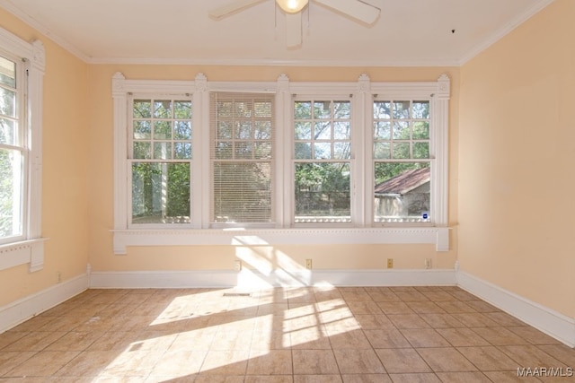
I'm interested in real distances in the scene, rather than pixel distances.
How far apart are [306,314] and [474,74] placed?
339 cm

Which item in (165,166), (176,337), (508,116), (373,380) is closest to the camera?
(373,380)

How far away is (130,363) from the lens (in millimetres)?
2480

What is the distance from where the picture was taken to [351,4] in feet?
7.19

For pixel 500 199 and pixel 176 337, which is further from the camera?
pixel 500 199

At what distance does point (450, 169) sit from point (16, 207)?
15.9ft

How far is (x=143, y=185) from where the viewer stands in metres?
4.33

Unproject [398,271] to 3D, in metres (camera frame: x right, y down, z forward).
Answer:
(1.42, 1.02, 4.36)

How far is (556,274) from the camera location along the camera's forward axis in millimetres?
2889

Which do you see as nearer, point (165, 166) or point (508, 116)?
point (508, 116)

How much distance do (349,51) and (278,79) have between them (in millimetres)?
912

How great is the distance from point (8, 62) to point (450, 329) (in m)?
4.73

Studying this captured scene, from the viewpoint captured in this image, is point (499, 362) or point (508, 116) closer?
point (499, 362)

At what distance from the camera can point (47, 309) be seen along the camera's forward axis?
11.6 feet

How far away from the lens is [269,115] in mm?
4363

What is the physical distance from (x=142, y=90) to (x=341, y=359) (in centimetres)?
379

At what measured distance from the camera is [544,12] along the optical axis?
3006 mm

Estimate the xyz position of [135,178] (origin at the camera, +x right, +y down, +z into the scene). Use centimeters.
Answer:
(-193, -16, 433)

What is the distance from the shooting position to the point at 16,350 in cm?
268

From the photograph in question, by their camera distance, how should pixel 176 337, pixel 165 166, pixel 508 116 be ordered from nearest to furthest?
pixel 176 337 → pixel 508 116 → pixel 165 166

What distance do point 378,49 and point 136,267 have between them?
399cm

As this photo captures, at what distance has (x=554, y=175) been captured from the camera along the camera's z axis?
9.53 ft

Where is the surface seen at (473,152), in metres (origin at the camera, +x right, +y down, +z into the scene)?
(2.21, -0.46, 4.04)
